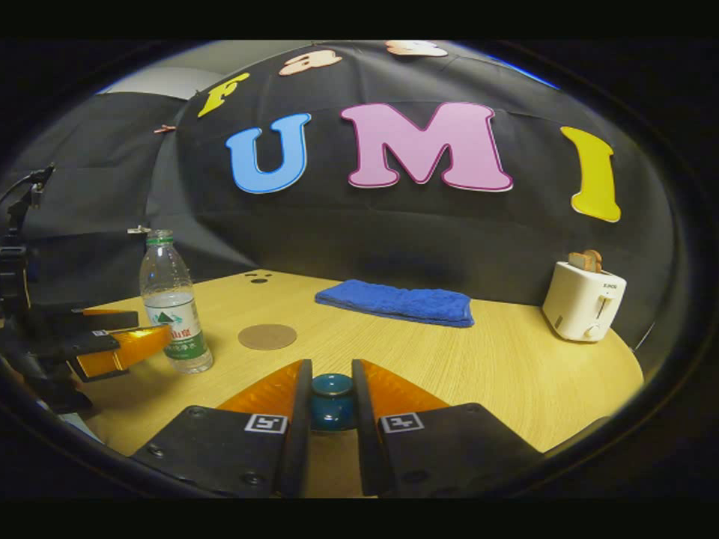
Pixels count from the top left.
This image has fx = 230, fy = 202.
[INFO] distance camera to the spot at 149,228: 0.588 meters
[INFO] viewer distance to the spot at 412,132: 0.425 meters
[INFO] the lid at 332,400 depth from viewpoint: 0.105 meters
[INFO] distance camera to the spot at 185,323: 0.196 meters
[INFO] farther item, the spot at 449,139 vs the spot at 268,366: the spot at 449,139
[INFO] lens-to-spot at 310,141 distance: 0.522 meters
